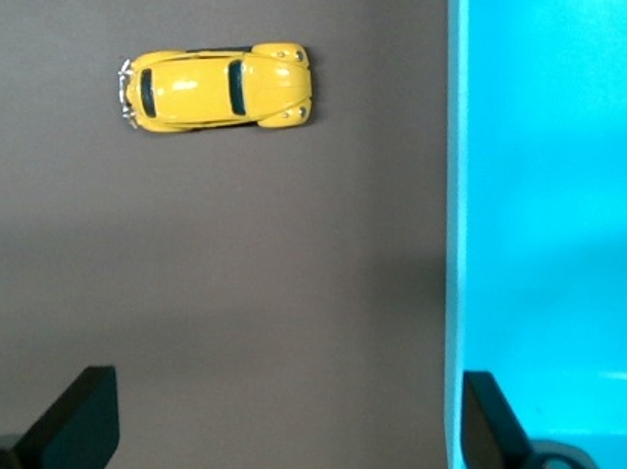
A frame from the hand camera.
Query: Suppose the image were accidentally flipped top-to-bottom. On which side of centre would the car then be, left or right?
(A) right
(B) left
Result: B
Query: If a tool sits on the right side of the car in the camera's view and pushes it sideways, will the car move away from the gripper?
(A) yes
(B) no
Result: A
